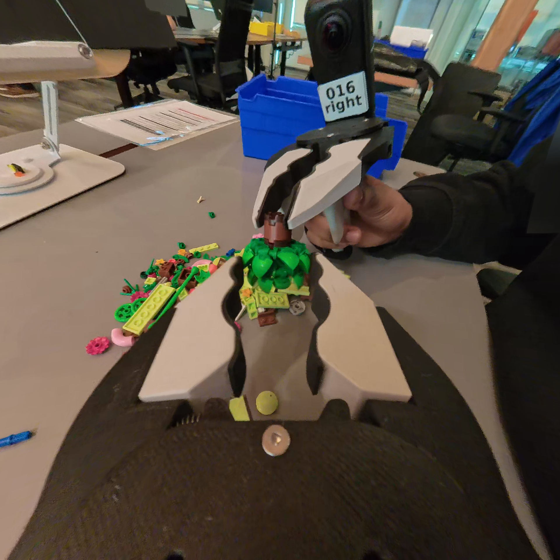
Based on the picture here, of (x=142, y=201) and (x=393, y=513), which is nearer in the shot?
(x=393, y=513)

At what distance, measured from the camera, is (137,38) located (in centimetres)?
28.9

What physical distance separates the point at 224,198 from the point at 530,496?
413mm

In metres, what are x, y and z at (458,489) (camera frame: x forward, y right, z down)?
(0.044, 0.033, 0.039)

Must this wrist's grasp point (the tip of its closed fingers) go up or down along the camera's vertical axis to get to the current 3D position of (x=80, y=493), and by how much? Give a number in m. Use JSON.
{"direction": "down", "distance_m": 0.056}

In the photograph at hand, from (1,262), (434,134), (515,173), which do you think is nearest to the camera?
(1,262)

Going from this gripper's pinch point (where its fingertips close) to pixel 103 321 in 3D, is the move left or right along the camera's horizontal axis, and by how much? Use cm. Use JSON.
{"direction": "left", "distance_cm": 14.9}

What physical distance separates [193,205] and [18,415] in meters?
0.27

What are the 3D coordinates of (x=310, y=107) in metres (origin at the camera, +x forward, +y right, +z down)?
(0.374, 0.048, -0.274)

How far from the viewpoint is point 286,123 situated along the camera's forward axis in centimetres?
39.9

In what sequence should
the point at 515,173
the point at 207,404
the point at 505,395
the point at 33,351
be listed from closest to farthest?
1. the point at 207,404
2. the point at 33,351
3. the point at 505,395
4. the point at 515,173

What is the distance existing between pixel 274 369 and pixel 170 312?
0.12m

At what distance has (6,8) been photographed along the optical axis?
20.5 cm

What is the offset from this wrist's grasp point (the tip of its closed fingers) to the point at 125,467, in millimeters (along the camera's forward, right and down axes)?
(-107, -30, 51)

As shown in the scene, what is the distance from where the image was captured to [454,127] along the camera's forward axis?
1.57 m

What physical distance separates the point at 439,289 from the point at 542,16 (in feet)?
21.25

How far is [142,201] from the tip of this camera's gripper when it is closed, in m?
0.27

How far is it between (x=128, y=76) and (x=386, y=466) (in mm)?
2994

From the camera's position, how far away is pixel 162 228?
28.9 centimetres

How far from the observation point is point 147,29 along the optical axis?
29.7 centimetres

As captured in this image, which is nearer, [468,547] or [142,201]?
[468,547]

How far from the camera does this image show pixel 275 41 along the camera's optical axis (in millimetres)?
2957

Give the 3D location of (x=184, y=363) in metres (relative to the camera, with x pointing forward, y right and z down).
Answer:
(0.071, -0.029, 0.025)

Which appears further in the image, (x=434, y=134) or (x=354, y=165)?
(x=434, y=134)

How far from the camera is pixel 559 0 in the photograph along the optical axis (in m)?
3.42

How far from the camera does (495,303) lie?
0.849 feet

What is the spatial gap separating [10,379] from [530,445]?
367 mm
